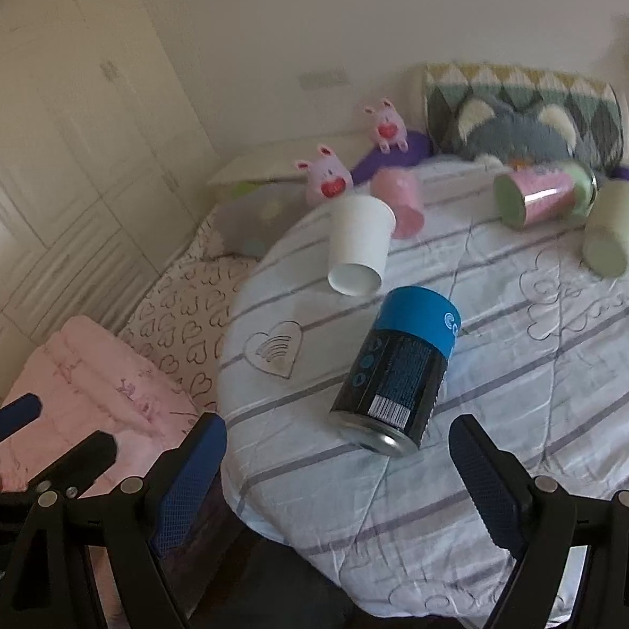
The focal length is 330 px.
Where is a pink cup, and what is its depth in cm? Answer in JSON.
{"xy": [396, 187], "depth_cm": 33.8}
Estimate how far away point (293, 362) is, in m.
0.30
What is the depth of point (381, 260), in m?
0.30
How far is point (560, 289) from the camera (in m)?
0.26
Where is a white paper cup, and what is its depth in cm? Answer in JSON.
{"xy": [361, 221], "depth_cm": 30.9}
